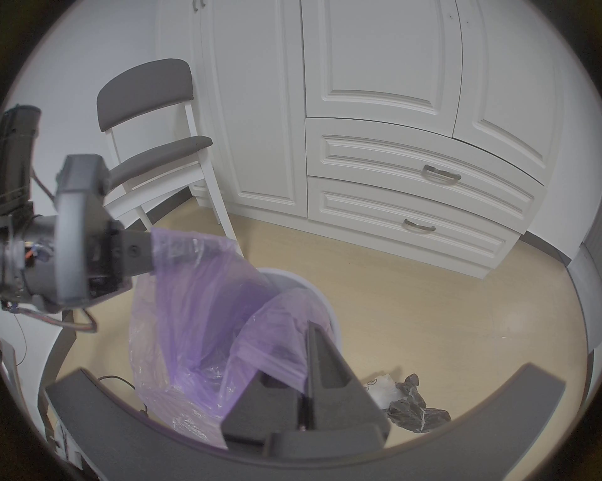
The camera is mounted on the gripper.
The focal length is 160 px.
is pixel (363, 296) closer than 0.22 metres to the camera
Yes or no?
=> No
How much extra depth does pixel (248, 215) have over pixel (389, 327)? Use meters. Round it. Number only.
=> 0.41
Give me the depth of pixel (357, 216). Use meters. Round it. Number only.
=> 0.54
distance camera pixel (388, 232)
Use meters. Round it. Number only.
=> 0.53
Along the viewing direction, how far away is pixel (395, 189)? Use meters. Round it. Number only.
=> 0.42
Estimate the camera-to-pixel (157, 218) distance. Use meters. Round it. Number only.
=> 0.87
